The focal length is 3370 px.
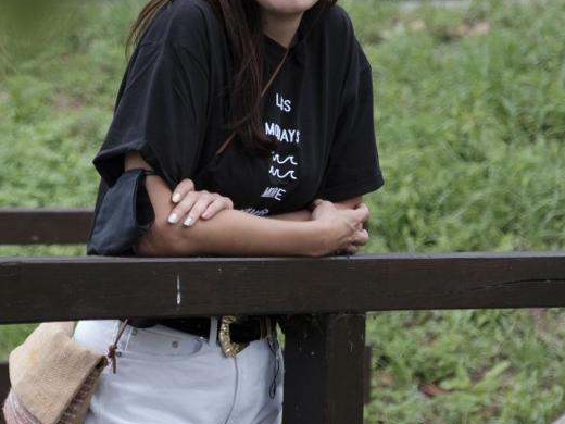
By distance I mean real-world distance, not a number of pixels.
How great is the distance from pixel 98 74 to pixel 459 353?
5264mm

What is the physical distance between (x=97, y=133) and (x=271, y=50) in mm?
10292

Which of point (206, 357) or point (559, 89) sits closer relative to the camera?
point (206, 357)

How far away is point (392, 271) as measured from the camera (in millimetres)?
5141

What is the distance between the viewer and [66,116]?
622 inches

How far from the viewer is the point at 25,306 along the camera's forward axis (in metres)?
4.33

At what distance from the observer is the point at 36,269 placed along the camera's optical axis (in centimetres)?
434

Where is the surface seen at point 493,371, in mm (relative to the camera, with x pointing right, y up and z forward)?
(700, -527, 11205)

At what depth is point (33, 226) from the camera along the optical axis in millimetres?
9330

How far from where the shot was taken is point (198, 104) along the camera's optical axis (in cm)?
495

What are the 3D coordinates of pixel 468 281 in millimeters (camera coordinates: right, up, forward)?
(297, -110, 5380)

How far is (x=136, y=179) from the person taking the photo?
4.88 m

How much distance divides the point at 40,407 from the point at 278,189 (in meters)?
0.50

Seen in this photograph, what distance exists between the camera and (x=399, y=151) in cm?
1401

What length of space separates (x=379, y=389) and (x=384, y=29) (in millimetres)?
6102

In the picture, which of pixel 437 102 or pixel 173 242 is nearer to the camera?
pixel 173 242

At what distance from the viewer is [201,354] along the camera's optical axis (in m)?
5.12

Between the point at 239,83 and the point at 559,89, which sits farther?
the point at 559,89

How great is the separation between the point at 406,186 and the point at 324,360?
8.48m

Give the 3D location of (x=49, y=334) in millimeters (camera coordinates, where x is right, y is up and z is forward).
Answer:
(-358, -188, 5176)

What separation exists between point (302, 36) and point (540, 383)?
5819 mm
